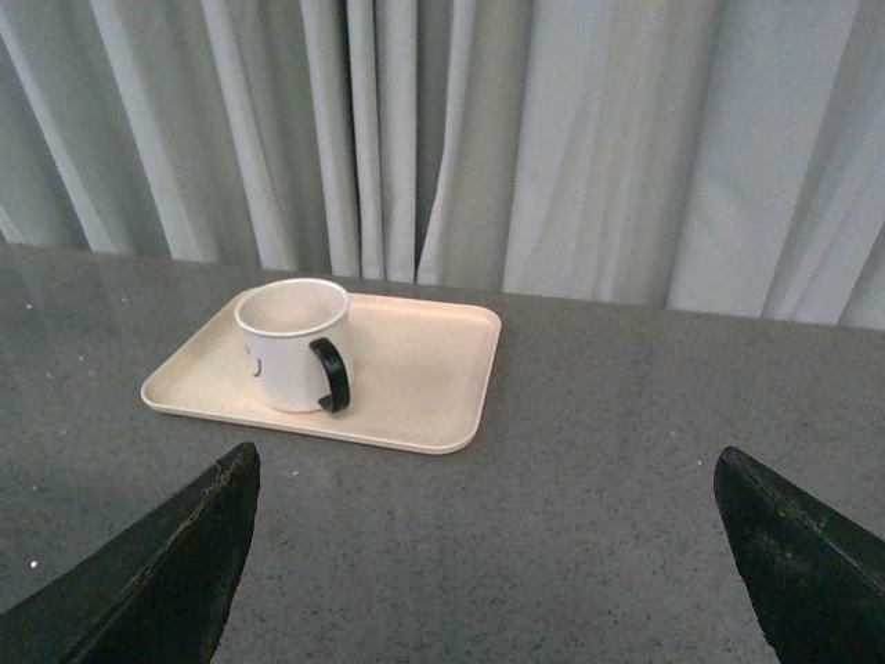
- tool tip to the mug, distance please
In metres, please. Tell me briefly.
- Approximately 0.430 meters.
